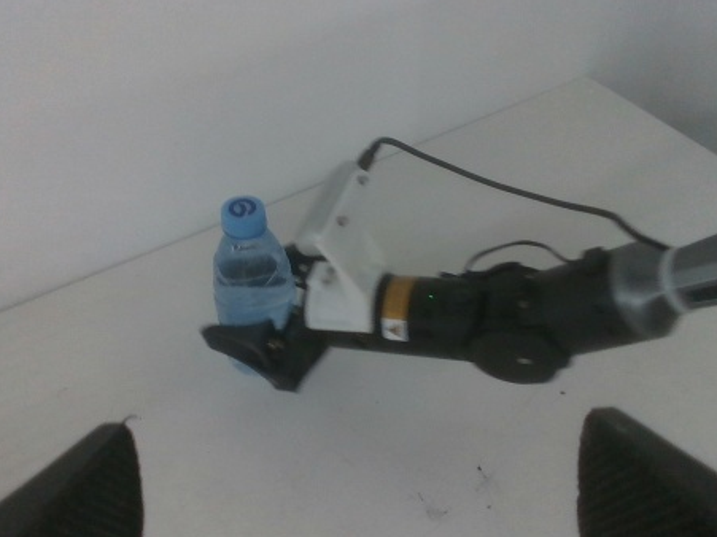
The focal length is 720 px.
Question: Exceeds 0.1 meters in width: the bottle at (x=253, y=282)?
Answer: no

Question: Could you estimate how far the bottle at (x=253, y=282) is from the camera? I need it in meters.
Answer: 0.502 meters

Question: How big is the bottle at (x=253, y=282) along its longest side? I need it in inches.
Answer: 3.6 inches

